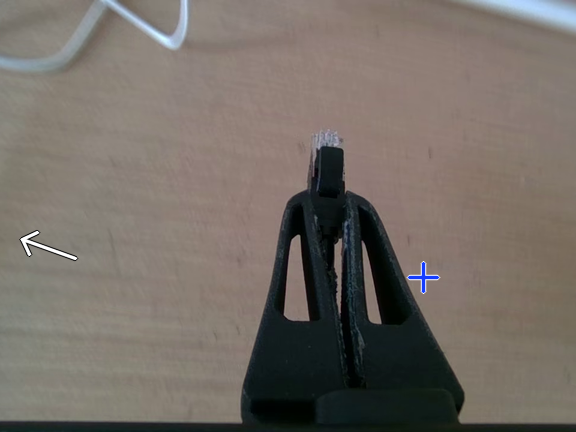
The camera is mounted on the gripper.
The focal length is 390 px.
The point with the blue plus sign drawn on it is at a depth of 20.4 cm.
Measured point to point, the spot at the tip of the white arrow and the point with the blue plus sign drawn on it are 19.3 cm apart.
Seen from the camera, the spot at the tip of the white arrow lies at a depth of 17.7 cm.
